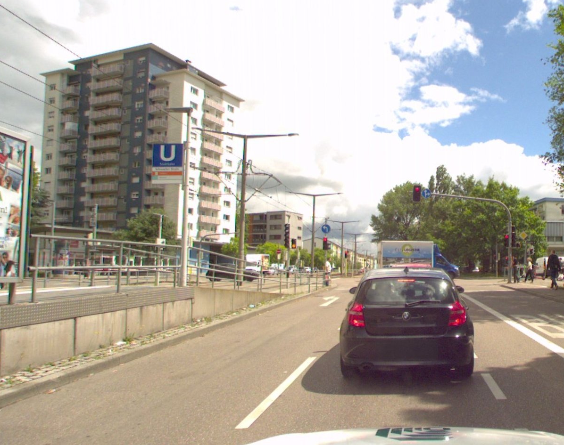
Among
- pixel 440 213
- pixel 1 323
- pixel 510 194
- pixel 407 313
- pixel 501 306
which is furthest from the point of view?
pixel 440 213

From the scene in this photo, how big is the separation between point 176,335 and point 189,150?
165 inches

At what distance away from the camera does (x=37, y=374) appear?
660 cm

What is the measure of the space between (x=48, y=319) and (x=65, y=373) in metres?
0.93

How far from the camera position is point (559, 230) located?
53734 millimetres

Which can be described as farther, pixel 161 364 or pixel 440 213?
pixel 440 213

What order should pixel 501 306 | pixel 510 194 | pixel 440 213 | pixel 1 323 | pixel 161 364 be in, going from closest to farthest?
pixel 1 323 < pixel 161 364 < pixel 501 306 < pixel 510 194 < pixel 440 213

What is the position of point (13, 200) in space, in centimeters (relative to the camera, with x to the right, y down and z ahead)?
(-315, -23, 687)

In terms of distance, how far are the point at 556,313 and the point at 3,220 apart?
11.8 metres

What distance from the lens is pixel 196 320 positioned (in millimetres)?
11259

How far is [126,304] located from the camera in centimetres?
884

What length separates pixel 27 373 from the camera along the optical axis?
6627mm

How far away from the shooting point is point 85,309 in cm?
784

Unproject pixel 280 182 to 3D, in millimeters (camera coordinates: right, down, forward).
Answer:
(280, -2654, 32527)

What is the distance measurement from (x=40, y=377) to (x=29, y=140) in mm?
2961

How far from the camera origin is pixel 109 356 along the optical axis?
751cm

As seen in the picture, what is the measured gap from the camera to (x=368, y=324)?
5.40 meters

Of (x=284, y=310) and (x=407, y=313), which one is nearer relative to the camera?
(x=407, y=313)

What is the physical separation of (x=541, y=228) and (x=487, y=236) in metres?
11.1

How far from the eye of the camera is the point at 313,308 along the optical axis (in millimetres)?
14877

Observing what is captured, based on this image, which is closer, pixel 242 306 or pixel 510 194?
pixel 242 306

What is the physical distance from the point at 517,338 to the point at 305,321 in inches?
214

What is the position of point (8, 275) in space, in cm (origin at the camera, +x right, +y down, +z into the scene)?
(-317, 68, 672)
